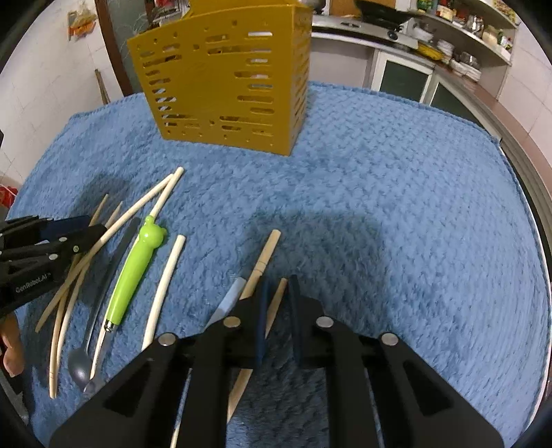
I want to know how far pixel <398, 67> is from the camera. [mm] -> Roughly 653 mm.
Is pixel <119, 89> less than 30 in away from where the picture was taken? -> Nope.
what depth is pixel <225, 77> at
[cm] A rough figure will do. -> Roughly 13 cm.
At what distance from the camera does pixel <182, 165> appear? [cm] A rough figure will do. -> Roughly 18 cm.
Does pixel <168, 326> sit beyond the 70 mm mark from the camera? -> Yep.
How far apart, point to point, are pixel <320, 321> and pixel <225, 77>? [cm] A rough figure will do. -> Roughly 17 cm.
